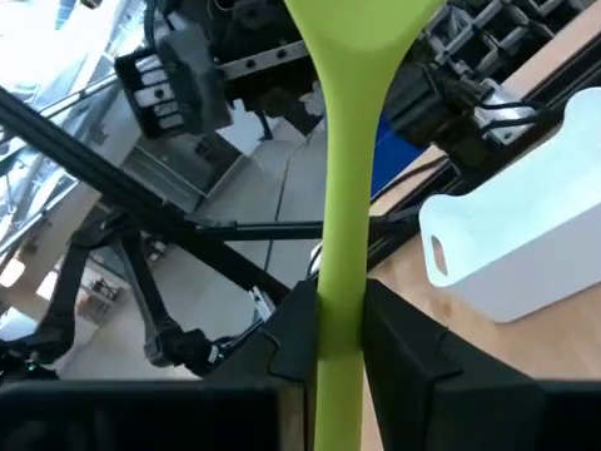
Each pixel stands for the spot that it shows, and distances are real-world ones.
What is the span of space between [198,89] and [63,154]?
0.39 m

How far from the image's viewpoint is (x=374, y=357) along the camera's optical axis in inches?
3.44

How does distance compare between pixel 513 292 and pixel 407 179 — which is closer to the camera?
pixel 513 292

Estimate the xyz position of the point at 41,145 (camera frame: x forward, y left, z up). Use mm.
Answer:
(529, 340, 105)

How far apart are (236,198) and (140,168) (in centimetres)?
115.9

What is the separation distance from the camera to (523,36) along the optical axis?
1.90m

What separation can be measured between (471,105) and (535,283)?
0.24m

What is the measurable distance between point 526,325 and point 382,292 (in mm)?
325

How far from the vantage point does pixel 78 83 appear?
4250mm

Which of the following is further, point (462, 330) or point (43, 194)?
point (43, 194)

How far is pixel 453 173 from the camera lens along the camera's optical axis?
1.875 feet

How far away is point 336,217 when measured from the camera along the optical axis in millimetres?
93

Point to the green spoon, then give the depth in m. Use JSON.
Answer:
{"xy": [346, 188], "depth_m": 0.091}

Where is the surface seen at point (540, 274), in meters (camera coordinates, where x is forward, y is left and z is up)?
(0.328, -0.193, -0.040)

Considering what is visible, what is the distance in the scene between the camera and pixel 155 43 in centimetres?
25.1

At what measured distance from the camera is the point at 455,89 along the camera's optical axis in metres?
0.47

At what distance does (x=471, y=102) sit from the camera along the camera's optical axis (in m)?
0.49
